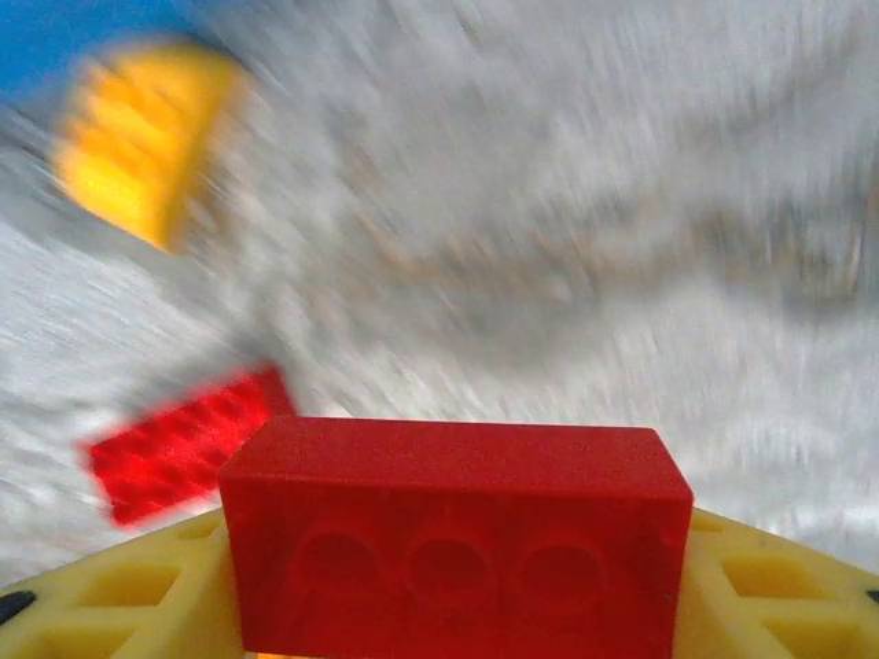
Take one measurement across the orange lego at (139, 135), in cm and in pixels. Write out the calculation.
Actual span ≈ 5.8 cm
Edges: (106, 219), (177, 41)
Span in the image = √((177 − 106)² + (219 − 41)²) = 192 px
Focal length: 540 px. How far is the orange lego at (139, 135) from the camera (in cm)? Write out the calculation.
Distance = focal length × actual span ÷ span in the image = 540 × 5.8 ÷ 192 = 16.3 cm
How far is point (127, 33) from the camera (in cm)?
15.3
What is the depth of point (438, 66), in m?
0.160
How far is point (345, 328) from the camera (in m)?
0.171
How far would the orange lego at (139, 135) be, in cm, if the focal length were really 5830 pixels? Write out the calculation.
Distance = focal length × actual span ÷ span in the image = 5830 × 5.8 ÷ 192 = 176.1 cm
